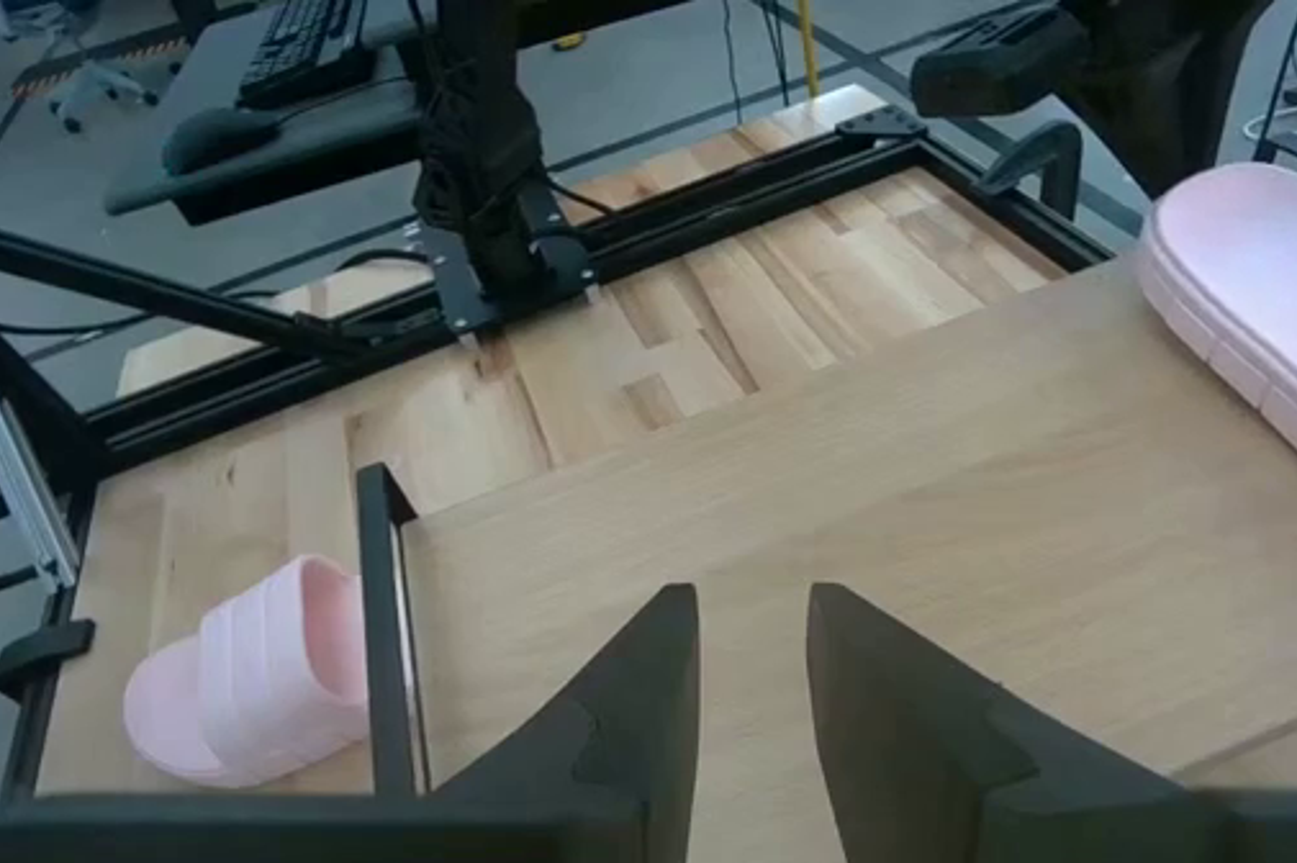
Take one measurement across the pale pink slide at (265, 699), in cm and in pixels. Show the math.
Physical size ~ 9.8 cm
Edge pixels: (216, 608), (301, 766)
Size in the image = sqrt((301 - 216)**2 + (766 - 608)**2) = 179 px
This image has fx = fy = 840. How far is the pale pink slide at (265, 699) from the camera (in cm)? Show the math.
Depth = focal length * physical size / size in the image = 840 * 9.8 / 179 = 46.0 cm
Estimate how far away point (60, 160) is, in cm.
369.4
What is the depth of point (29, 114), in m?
4.208
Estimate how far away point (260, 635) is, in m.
0.430
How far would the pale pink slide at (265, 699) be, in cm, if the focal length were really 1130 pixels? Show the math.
Depth = focal length * physical size / size in the image = 1130 * 9.8 / 179 = 61.9 cm
